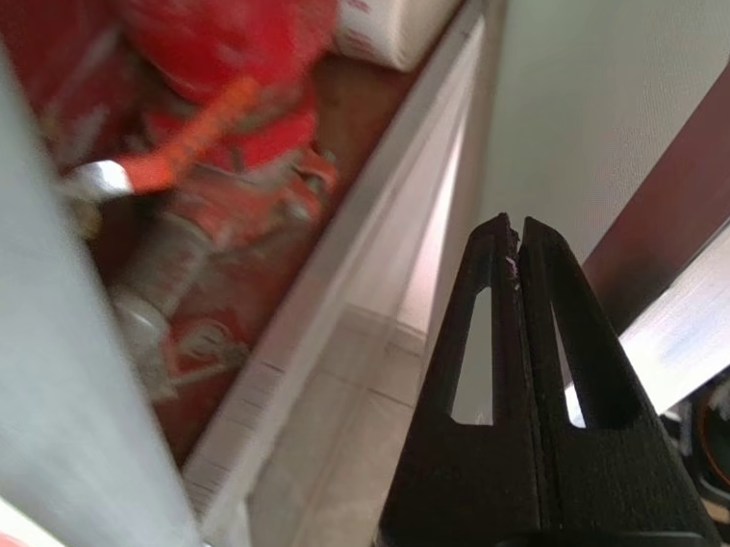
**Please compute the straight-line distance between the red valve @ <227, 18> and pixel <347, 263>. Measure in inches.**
7.4 in

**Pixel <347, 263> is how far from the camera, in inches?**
17.1 in

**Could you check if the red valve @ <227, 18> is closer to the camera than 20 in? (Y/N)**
Y

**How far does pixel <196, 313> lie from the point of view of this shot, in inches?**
15.8 in

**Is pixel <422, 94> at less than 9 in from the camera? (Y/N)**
N

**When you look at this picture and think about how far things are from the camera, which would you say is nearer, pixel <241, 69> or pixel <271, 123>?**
pixel <241, 69>

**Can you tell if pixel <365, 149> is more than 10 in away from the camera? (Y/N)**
Y

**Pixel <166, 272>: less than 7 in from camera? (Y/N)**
N

